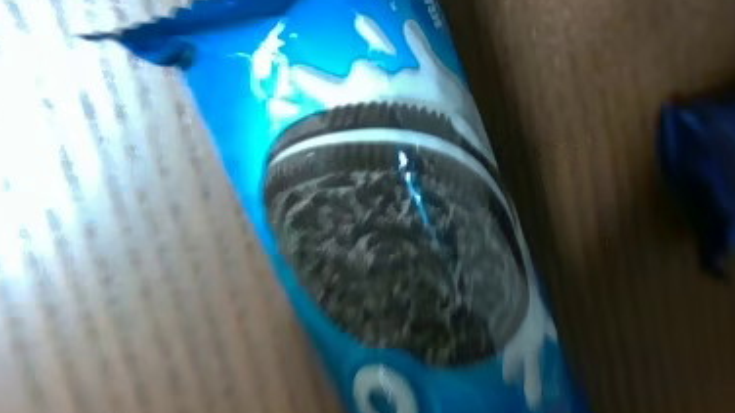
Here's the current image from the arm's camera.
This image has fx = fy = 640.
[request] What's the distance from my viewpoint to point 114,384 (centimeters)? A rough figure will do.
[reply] ~15 cm
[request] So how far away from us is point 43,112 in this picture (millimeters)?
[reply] ~133 mm
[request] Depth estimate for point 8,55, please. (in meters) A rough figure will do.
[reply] ~0.13 m
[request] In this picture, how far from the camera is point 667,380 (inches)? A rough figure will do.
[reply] ~6 in
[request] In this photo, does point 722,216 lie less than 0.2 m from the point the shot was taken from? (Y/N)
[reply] Y
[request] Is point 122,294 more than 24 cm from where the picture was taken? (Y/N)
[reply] N
